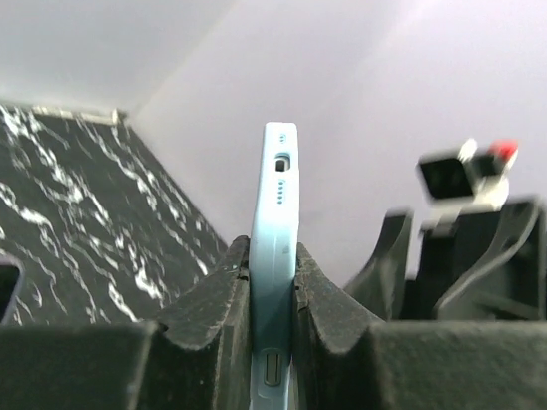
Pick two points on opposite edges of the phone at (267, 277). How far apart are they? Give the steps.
Physical span ~ 1.1 cm
Edge pixels: (249, 277), (293, 279)
Span in pixels = sqrt((293 - 249)**2 + (279 - 277)**2) = 44 px
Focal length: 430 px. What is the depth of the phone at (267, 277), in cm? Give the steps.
Distance from the camera = focal length * physical span / span in pixels = 430 * 1.1 / 44 = 10.8 cm
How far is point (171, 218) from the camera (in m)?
0.651
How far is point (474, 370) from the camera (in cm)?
3.2
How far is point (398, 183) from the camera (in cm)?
67.2
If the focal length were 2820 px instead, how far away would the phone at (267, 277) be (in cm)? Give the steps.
Distance from the camera = focal length * physical span / span in pixels = 2820 * 1.1 / 44 = 70.5 cm
